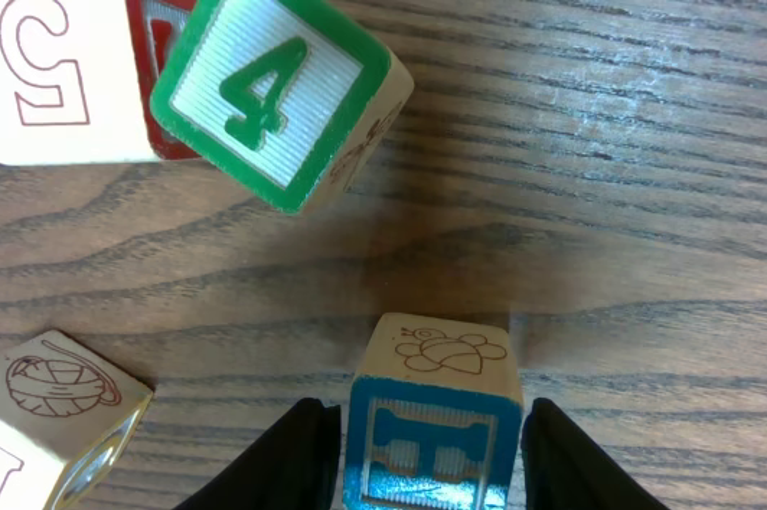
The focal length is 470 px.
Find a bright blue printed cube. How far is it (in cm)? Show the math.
Position in the image: (436, 388)
Opposite edges: (351, 412), (519, 426)
Apparent size = √((519 - 351)² + (426 - 412)²) = 169 px
Actual size ≈ 2.9 cm
Distance from the camera = focal length · actual size / apparent size = 470 · 2.9 / 169 = 8.1 cm
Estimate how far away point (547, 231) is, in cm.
10.1
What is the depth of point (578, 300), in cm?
10.4
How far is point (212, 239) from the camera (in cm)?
11.0
